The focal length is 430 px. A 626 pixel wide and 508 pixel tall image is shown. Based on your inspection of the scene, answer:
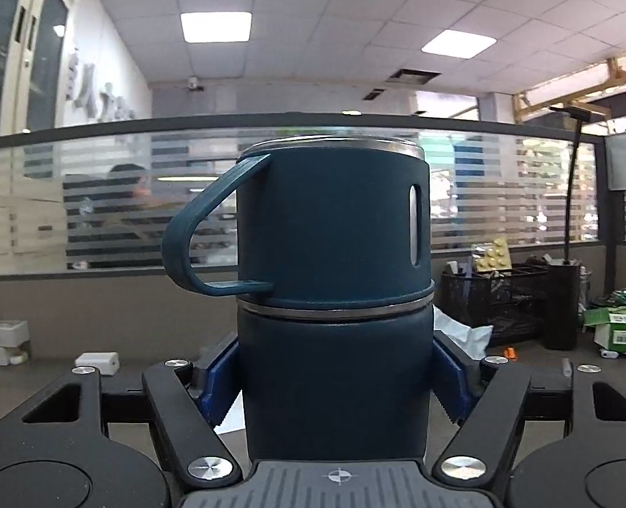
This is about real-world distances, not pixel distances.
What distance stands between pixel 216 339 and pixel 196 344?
30 mm

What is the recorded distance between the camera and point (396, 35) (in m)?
3.47

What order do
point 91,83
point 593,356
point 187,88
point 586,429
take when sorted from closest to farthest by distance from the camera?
point 586,429 → point 593,356 → point 91,83 → point 187,88

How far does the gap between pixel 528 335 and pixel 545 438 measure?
11.32 inches

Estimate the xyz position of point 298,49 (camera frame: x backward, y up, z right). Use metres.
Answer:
(-3.795, 1.961, -0.158)

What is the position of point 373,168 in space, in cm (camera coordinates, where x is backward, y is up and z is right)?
(-10.6, 2.1, 1.5)

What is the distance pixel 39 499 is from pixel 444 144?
67.0 cm

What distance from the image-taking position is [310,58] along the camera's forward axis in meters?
4.07

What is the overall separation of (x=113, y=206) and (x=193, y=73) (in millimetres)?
4251

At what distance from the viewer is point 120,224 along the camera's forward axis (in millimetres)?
569

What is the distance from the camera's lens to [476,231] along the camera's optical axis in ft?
2.16

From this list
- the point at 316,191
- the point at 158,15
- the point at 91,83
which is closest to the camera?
the point at 316,191

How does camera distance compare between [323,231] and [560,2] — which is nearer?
[323,231]

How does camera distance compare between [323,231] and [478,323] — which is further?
[478,323]

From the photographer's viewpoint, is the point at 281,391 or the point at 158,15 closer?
the point at 281,391

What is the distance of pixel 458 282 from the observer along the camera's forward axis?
0.57m

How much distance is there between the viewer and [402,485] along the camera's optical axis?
0.05m

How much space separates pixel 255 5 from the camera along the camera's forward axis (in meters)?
2.85

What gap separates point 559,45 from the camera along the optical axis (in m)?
3.30

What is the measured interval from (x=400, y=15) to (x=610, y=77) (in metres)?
2.44

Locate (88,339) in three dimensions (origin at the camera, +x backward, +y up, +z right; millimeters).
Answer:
(-563, -126, -331)

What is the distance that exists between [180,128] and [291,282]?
1.726 feet

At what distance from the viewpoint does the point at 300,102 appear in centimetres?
486.0
